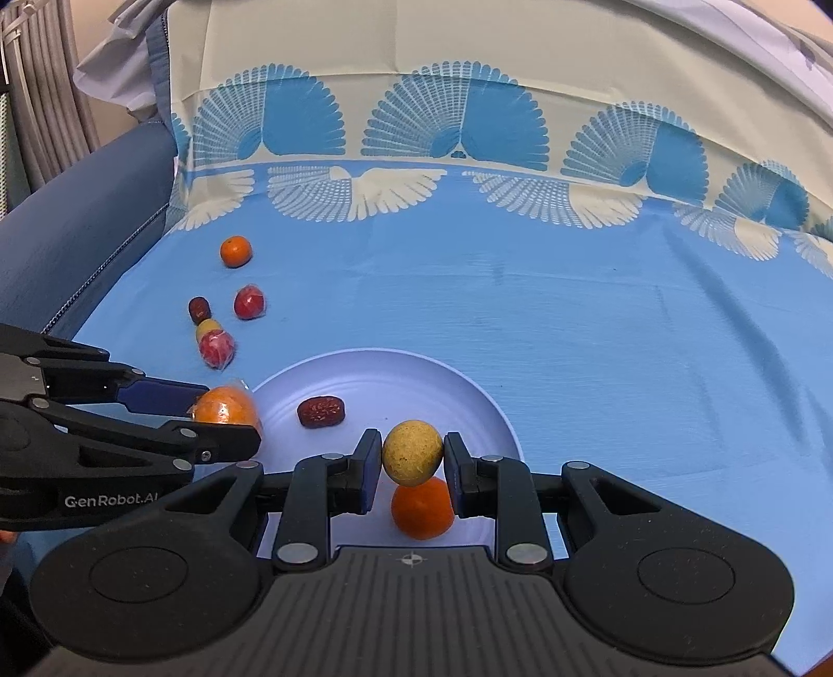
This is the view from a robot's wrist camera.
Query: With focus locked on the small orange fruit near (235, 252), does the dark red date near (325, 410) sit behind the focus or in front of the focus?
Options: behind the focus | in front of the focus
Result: in front of the focus
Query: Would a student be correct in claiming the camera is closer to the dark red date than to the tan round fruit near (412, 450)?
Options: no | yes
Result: no
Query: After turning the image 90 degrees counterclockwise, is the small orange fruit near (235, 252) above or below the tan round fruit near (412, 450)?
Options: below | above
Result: below
